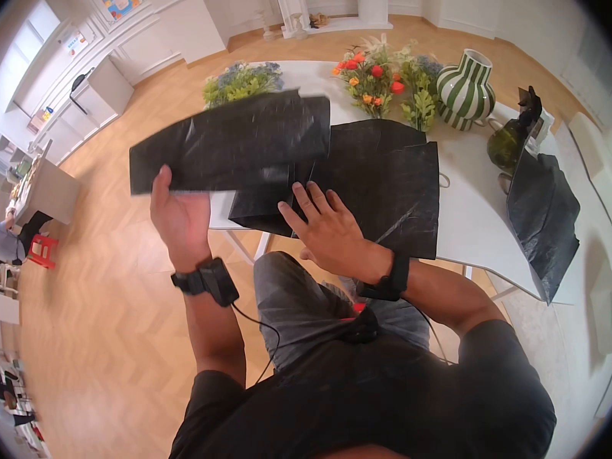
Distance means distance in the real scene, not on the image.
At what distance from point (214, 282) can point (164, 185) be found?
138mm

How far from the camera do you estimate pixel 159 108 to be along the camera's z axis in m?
1.888

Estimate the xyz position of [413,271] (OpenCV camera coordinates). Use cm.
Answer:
(14.9, 5.8, 29.8)

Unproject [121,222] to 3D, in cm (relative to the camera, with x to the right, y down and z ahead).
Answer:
(-150.9, -6.2, 150.1)

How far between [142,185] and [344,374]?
0.351 metres

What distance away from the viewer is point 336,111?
51.8cm

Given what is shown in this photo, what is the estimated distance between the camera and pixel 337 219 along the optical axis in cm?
34.6

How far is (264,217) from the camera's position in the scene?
1.424 ft

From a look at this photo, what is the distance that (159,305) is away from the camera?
3.973 feet

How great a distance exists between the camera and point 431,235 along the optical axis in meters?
0.366

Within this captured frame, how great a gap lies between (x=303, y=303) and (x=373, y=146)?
15.16 inches

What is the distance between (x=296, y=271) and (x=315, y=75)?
0.565 meters

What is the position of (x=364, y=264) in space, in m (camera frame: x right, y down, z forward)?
(0.081, 0.048, 0.314)

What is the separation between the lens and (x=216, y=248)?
113.0 centimetres

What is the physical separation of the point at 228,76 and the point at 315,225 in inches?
21.41

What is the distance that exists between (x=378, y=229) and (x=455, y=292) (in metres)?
0.171

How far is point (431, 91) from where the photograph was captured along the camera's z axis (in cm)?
42.4

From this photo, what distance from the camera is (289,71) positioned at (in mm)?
596
